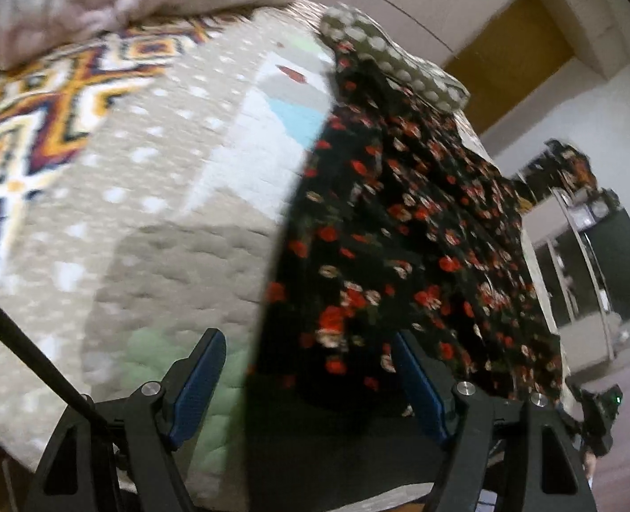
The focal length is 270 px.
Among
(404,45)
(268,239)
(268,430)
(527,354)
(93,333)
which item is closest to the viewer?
(93,333)

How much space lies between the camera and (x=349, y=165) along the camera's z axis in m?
0.194

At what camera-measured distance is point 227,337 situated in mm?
123

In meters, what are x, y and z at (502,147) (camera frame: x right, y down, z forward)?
(2.155, -1.244, 2.419)

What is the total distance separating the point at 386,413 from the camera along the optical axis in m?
0.134

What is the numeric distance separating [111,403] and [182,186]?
0.428 feet

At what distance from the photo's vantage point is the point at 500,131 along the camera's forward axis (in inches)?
97.01

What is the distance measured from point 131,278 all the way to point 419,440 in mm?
195

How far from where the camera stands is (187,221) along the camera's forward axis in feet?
0.471

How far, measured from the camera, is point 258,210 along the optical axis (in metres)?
0.176

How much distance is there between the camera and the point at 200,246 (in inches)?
5.55

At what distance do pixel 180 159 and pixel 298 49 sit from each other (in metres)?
0.373

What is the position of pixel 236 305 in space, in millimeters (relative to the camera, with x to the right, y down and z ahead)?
(-40, 25, 135)

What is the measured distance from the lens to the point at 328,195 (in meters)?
0.164

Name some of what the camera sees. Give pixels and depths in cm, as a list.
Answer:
- dotted green pillow [392, 60]: 47.4 cm

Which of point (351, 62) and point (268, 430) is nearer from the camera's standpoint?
point (268, 430)

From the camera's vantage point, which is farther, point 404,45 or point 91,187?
point 404,45

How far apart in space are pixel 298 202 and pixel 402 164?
0.683 feet
